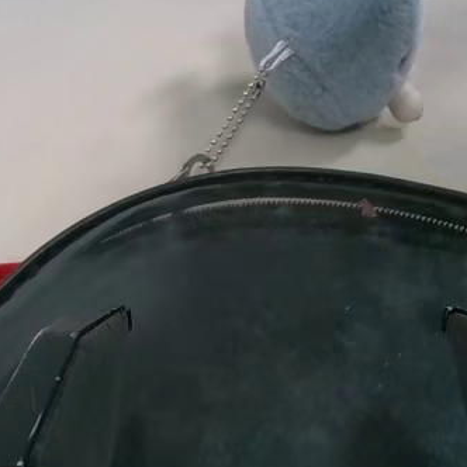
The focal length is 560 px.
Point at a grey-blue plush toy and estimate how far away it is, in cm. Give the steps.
Location: (336, 30)
Edges: (245, 35), (421, 35)
Apparent size = 421 - 245 = 176 px
Physical size ≈ 6.0 cm
Depth = focal length · physical size / apparent size = 560 · 6.0 / 176 = 19.1 cm
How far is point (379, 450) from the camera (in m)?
0.110
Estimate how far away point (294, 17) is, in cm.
18.1
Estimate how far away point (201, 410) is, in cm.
11.9
